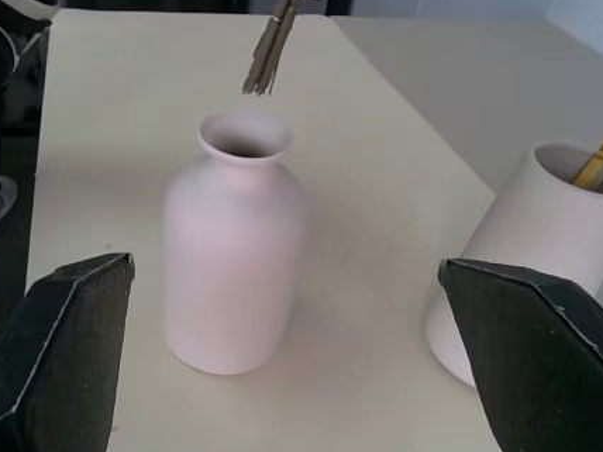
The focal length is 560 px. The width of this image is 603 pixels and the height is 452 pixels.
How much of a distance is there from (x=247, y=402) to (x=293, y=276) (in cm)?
8.2

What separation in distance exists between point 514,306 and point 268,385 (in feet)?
0.86

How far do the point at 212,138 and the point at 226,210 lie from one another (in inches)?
1.39

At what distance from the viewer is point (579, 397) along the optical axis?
0.07m

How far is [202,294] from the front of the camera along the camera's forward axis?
27.9 cm

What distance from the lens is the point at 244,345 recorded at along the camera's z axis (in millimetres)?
298

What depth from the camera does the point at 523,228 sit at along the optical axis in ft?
0.96

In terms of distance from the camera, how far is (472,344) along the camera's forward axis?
9.8 cm

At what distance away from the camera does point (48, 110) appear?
0.51m

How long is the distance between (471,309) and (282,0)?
0.18 m

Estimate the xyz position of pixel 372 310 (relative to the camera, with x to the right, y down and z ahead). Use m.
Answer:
(0.048, 0.058, 0.389)

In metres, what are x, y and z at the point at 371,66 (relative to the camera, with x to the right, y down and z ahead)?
(0.090, -0.209, 0.737)

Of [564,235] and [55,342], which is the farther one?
[564,235]

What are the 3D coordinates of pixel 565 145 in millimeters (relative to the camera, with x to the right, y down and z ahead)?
(137, -42, 303)

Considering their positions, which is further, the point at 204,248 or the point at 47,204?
the point at 47,204

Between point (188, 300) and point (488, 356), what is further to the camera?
point (188, 300)

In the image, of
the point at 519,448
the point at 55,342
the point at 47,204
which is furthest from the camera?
the point at 47,204

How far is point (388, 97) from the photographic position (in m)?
0.68

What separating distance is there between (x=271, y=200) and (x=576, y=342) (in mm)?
194

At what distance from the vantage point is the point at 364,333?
0.37 meters

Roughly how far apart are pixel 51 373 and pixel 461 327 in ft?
0.23

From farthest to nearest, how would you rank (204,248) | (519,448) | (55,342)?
(204,248), (519,448), (55,342)

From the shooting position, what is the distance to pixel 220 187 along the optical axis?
0.26 metres
